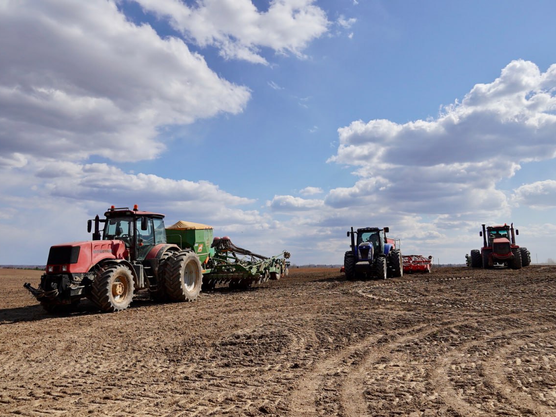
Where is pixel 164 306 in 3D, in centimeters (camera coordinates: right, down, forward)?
(-321, 276, 1163)

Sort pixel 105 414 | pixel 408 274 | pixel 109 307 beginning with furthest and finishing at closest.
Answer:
pixel 408 274, pixel 109 307, pixel 105 414

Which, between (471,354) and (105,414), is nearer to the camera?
(105,414)

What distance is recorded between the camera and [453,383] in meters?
4.70

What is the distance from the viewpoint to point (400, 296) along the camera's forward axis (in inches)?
492

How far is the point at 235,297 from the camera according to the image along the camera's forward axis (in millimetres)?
13387

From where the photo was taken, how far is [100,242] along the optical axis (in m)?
10.9

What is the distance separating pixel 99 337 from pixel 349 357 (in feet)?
14.9

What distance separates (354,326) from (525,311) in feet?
14.8

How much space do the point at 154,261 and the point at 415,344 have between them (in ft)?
26.5

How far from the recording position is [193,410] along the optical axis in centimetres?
411

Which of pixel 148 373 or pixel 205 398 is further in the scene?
pixel 148 373

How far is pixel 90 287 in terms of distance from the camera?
10081mm

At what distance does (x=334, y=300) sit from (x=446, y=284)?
649 centimetres

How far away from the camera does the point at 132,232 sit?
1203 centimetres

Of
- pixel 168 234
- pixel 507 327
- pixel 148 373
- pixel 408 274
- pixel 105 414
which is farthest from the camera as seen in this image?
pixel 408 274

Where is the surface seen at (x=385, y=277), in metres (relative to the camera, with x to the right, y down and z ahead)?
(4.95, 3.19, 18.72)

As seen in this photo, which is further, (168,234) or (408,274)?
(408,274)

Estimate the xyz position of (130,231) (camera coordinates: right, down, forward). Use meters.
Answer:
(-4.31, 0.68, 12.07)

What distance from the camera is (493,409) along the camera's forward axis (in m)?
3.92

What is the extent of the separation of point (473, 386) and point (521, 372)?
90 cm

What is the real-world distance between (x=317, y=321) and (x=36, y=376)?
499cm

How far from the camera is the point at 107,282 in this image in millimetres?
9967
